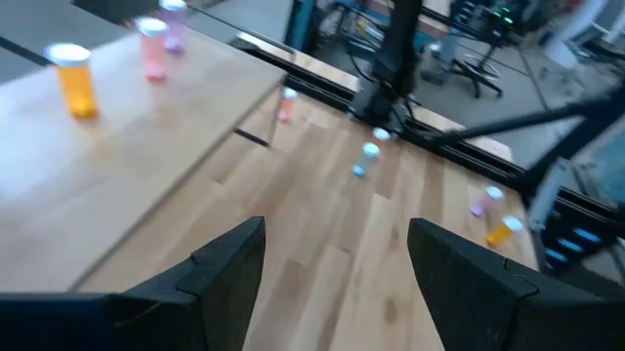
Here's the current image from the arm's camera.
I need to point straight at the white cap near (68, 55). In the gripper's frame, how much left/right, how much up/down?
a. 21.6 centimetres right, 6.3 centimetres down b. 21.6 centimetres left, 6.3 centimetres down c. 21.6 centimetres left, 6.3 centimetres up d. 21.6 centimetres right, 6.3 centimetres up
c.
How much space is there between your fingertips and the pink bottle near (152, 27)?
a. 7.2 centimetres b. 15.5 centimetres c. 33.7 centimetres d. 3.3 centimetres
c.
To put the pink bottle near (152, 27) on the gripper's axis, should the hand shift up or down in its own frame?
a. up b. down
a.
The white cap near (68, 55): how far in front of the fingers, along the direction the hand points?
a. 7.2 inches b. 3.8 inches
a.
